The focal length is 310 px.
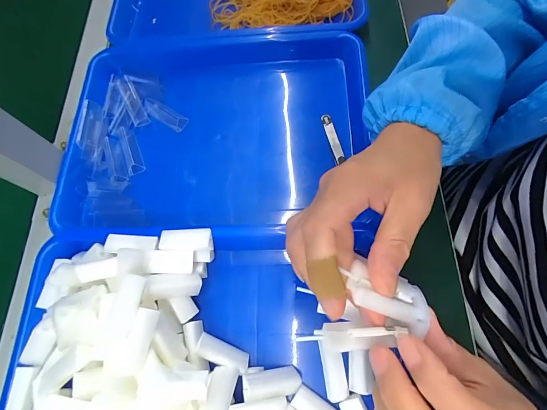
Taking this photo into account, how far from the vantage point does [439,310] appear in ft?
0.942

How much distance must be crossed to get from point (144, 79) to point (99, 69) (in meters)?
0.052

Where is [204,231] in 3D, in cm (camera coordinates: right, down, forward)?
(-6.2, 2.4, 27.9)

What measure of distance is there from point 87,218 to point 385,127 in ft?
0.973

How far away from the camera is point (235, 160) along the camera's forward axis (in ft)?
1.118

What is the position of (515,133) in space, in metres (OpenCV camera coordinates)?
(0.184, -0.054, 0.235)

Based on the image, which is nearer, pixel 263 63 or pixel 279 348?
pixel 279 348

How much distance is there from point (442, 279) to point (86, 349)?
0.311 meters

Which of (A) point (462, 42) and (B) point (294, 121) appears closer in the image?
(A) point (462, 42)

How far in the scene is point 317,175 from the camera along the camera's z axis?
0.326m

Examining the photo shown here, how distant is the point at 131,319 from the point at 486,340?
13.01 inches

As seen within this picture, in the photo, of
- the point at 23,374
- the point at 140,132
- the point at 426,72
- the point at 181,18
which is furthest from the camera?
the point at 181,18

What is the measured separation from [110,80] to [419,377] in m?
0.435

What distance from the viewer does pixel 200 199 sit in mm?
325

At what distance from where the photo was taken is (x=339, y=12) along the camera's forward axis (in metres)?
0.400

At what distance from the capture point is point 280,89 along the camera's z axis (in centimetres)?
37.3

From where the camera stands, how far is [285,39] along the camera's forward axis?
0.372 metres

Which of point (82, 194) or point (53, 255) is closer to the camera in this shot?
point (53, 255)

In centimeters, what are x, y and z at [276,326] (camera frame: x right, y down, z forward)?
(0.3, 10.9, 27.9)

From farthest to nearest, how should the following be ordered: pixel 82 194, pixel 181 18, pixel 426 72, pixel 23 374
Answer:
pixel 181 18 > pixel 82 194 > pixel 23 374 > pixel 426 72

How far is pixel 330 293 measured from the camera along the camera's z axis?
0.518 feet

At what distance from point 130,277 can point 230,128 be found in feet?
0.658

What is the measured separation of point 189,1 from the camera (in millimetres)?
430
